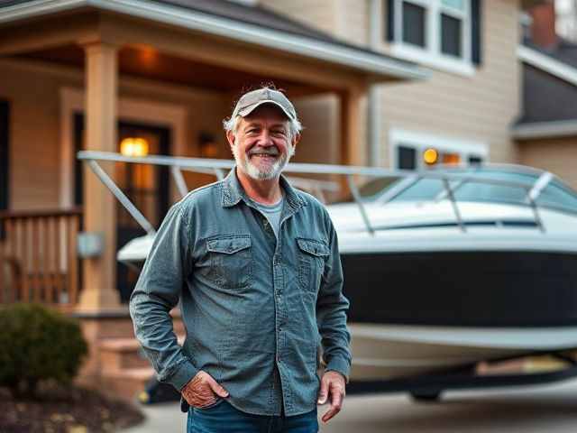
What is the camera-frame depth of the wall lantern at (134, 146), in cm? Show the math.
Edge pixels: (119, 146), (149, 147)
Real size across the view ≈ 36.6 cm
Apparent size = sqrt((149 - 119)^2 + (147 - 146)^2) = 30 px
Focal length ≈ 1070 px
Distance from the camera = focal length * real size / apparent size = 1070 * 36.6 / 30 = 1305.4 cm
